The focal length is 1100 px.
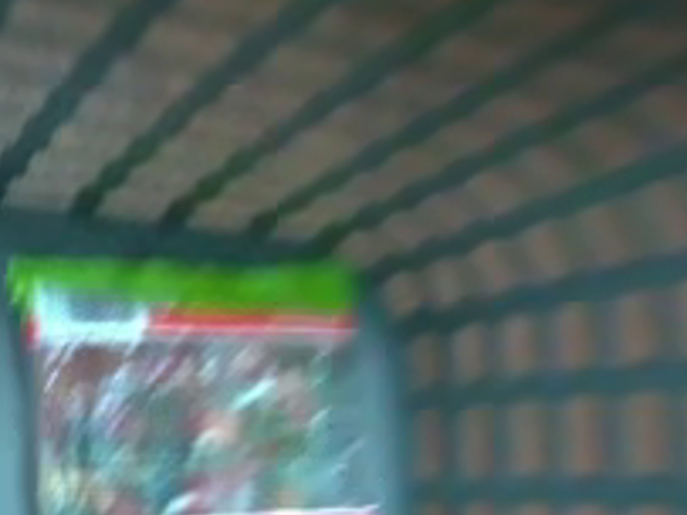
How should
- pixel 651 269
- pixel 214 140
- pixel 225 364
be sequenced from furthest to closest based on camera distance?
pixel 225 364
pixel 651 269
pixel 214 140

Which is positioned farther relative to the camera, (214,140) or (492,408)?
(492,408)

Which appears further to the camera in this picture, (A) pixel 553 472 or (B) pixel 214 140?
(A) pixel 553 472

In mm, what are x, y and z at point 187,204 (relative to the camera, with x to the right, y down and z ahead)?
(-56, -19, 396)

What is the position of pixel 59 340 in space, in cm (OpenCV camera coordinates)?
(-10.1, 3.0, 38.2)

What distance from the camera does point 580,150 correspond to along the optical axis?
36.9 centimetres

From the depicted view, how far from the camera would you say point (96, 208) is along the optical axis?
0.39 meters

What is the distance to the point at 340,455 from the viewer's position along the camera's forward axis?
43.3 centimetres

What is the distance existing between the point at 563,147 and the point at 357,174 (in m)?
0.06

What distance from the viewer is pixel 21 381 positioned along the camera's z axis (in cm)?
38.7

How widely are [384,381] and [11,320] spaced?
0.15 meters

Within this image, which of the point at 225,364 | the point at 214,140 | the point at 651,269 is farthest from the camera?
the point at 225,364

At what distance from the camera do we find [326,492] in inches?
16.62

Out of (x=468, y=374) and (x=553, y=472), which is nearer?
(x=553, y=472)

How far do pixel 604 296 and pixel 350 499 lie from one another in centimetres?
11.8

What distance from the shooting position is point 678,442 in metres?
0.37

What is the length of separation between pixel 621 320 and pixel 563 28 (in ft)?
0.42

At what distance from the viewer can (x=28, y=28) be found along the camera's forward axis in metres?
0.26

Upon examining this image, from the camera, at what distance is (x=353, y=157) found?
14.50 inches

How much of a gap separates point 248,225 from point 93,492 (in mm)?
118

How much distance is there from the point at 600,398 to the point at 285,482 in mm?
111

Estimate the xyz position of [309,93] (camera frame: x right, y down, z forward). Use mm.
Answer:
(-11, -46, 317)

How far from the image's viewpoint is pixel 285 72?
0.30 metres
